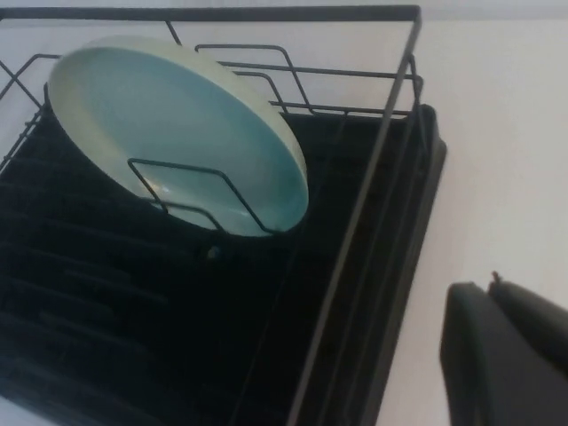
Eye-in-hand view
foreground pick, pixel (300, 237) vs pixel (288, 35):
pixel (300, 237)
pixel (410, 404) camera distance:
34 centimeters
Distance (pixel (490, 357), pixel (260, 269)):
33 centimeters
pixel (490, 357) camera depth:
8 centimeters
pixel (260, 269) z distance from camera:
41 centimeters
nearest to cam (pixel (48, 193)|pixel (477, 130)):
pixel (477, 130)
